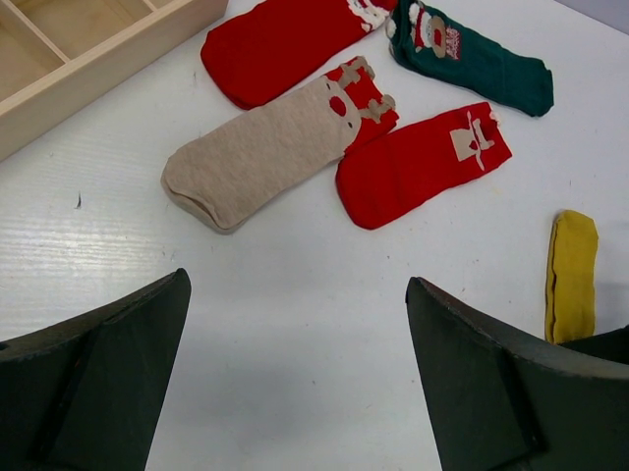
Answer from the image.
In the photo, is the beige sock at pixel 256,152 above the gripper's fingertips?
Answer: yes
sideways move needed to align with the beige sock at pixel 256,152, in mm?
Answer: left by 47 millimeters
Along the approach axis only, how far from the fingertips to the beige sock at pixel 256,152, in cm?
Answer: 19.0 centimeters
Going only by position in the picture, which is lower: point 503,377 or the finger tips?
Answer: point 503,377
